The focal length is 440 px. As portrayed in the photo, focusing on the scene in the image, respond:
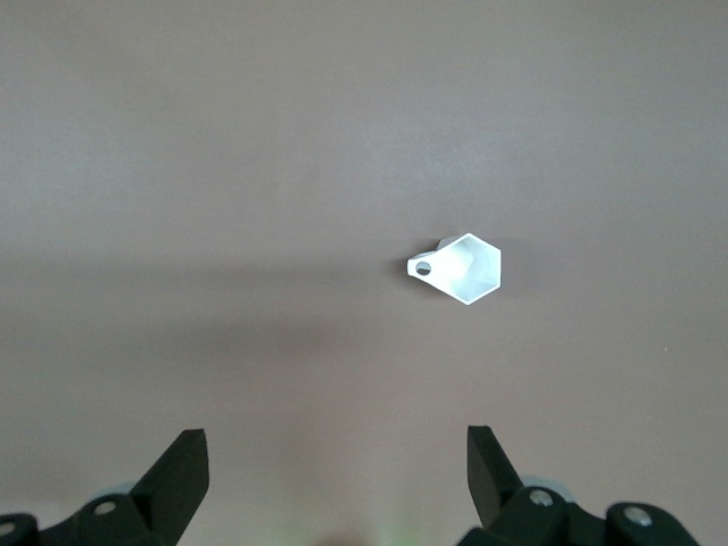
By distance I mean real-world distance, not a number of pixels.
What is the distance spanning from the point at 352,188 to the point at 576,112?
32.1cm

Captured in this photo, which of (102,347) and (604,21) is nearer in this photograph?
(604,21)

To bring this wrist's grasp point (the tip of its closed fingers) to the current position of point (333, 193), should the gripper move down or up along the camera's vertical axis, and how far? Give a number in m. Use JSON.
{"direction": "up", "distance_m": 0.173}

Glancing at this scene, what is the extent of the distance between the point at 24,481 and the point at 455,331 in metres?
0.724

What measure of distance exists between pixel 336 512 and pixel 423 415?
21.6 centimetres

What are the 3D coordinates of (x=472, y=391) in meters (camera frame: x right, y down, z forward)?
(0.159, 0.176, 0.661)

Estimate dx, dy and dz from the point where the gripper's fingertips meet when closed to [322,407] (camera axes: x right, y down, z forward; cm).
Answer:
(-5.7, 14.3, 50.6)

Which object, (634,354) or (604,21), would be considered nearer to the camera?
(604,21)

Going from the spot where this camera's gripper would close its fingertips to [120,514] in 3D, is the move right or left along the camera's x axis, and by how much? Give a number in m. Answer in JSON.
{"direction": "left", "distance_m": 0.048}

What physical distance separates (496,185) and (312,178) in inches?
10.09

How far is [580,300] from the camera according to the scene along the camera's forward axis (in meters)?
0.635

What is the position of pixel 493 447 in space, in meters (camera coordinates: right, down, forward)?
(0.037, 0.051, 0.130)

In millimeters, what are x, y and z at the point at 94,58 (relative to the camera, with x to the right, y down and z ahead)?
(-369, -293, 591)

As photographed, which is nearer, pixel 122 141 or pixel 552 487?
pixel 122 141

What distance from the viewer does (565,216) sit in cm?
61.5

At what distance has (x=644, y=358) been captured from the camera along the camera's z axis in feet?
2.124

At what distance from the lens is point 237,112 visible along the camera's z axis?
1.968ft

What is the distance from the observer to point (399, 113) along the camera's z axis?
59.6 cm

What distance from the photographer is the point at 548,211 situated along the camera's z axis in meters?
0.615

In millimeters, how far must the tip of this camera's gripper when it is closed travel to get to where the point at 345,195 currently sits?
485

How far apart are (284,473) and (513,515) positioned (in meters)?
0.661

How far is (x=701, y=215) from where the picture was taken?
0.610 metres

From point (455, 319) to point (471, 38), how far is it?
0.383 m

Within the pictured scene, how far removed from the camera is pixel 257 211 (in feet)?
2.041

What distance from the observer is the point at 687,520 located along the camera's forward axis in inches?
27.16
